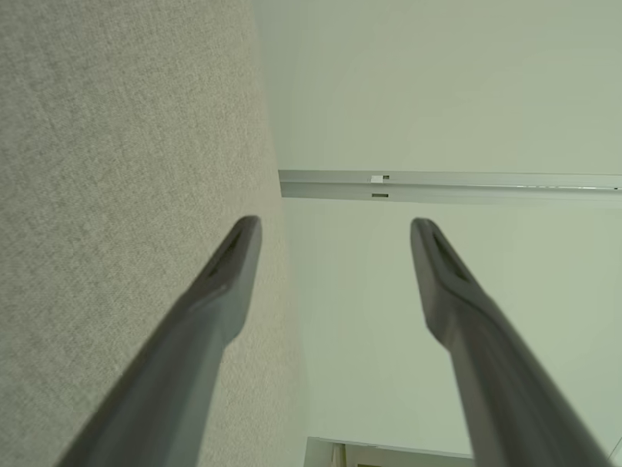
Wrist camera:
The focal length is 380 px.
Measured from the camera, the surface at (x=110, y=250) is 17.2 cm away.
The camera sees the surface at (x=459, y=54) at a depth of 59.0 cm.
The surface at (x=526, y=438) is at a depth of 5.8 cm.
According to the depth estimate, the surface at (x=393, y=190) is 75.3 cm from the camera.
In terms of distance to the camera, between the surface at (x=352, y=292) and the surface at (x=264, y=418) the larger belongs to the surface at (x=352, y=292).
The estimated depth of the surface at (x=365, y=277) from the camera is 89.1 cm.
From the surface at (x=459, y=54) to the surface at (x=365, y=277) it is 51.0 cm.
